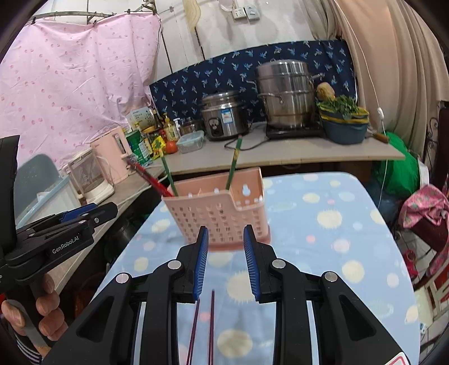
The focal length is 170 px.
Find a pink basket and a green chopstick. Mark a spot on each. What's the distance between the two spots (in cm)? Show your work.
Pink basket: pixel (203, 202), depth ~ 29.4 cm
Green chopstick: pixel (229, 180), depth ~ 31.9 cm
Offset across the image ~ 5.9 cm
Depth offset = 31.9 - 29.4 = 2.5 cm
Straight-line distance = sqrt(offset across the image**2 + depth offset**2) = sqrt(5.9**2 + 2.5**2) = 6.4 cm
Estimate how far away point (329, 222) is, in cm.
33.3
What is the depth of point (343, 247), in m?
0.267
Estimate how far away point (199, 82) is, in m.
1.024
